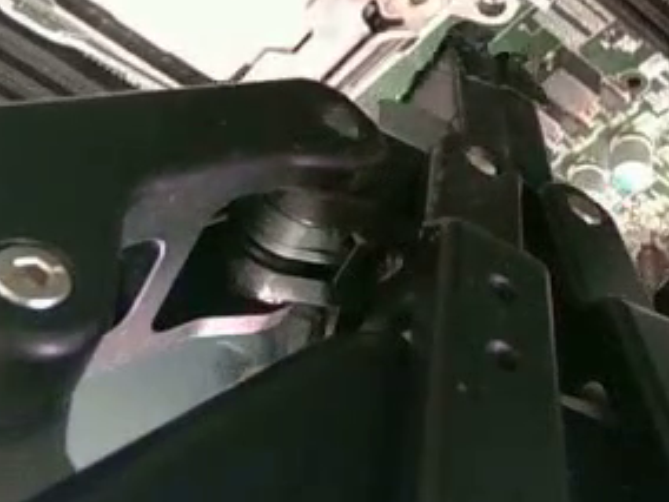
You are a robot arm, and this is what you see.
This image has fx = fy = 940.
distance camera to the spot at pixel x=648, y=97 (inches):
6.9
distance camera to the spot at pixel x=175, y=60 (inches):
7.4
distance camera to the spot at pixel x=133, y=109 (inches):
3.8
distance camera to the spot at pixel x=653, y=95 (inches):
6.9
distance camera to the spot at pixel x=53, y=123 (inches):
3.5
distance camera to the spot at pixel x=135, y=489 (inches):
2.6
measured depth of the spot at pixel x=545, y=439 (inches):
3.0
direct distance the spot at pixel x=133, y=109–the spot at pixel x=653, y=95 (inches):
4.5
